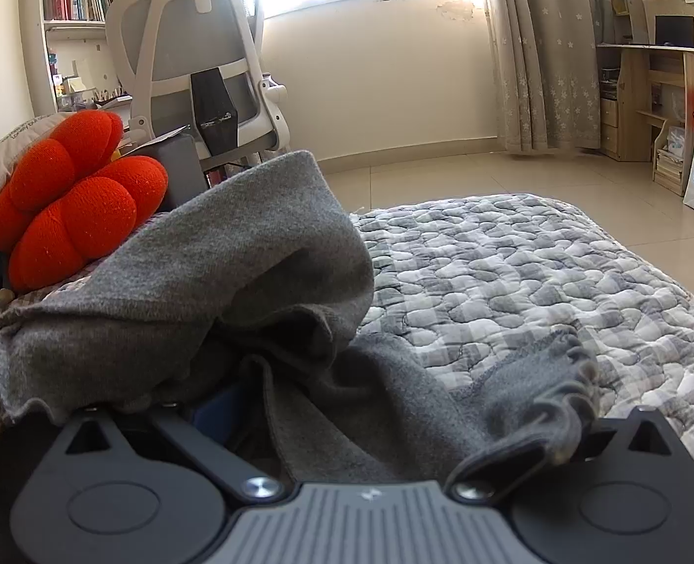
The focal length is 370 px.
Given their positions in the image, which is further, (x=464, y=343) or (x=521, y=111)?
(x=521, y=111)

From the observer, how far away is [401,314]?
0.676 feet

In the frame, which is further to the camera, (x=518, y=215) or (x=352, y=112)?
(x=352, y=112)

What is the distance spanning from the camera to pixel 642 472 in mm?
45

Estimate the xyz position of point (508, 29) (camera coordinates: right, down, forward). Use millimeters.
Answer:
(818, -1335, 1442)

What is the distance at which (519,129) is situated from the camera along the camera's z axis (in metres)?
1.74

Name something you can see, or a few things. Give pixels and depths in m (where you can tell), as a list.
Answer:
- sweater (245, 243): 0.113 m
- white office chair (201, 66): 0.858 m
- ribbed cuff (567, 385)
- wooden desk (671, 79)

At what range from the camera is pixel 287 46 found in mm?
1822

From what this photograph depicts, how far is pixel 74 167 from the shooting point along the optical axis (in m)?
0.49

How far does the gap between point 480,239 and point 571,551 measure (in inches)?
9.86

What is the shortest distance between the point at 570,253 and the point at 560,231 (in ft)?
0.12

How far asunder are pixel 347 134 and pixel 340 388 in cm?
216.2

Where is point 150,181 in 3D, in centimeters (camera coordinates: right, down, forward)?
(-33.9, -17.4, 54.8)

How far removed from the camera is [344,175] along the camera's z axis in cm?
207.2

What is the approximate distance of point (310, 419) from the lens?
0.12m

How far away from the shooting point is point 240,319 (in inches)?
4.76

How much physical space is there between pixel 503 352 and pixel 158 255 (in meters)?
0.15

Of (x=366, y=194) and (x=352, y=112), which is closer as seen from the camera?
(x=366, y=194)
